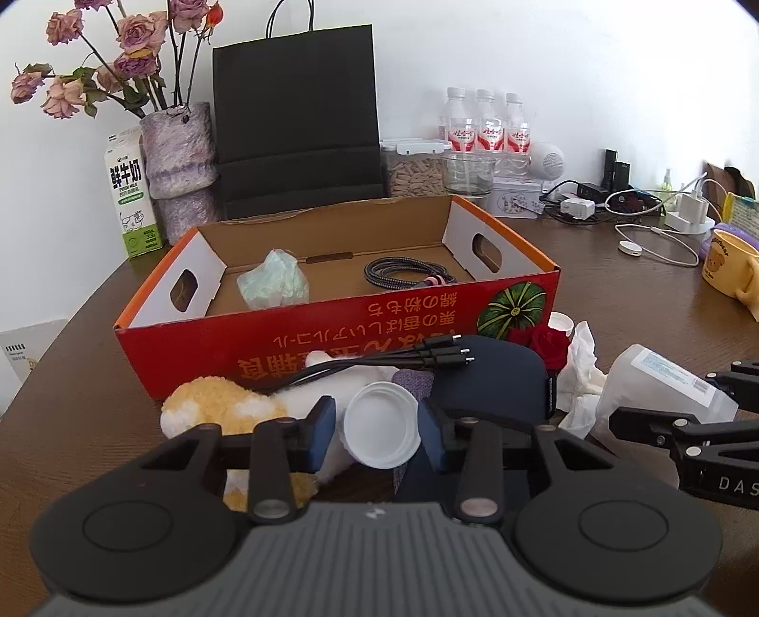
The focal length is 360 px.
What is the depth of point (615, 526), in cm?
4.5
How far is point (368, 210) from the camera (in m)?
0.420
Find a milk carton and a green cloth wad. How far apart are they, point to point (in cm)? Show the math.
Milk carton: pixel (131, 190), depth: about 48.5 cm
Green cloth wad: pixel (273, 285), depth: about 29.3 cm
Difference across the image: about 39.6 cm
Depth difference = 48.5 - 29.3 = 19.2 cm
Total distance = sqrt(difference across the image^2 + depth difference^2) = sqrt(39.6^2 + 19.2^2) = 44.0 cm
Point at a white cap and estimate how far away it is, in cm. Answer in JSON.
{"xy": [382, 425], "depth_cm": 16.3}
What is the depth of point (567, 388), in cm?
21.0
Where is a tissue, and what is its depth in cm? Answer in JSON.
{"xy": [581, 375], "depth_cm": 20.4}
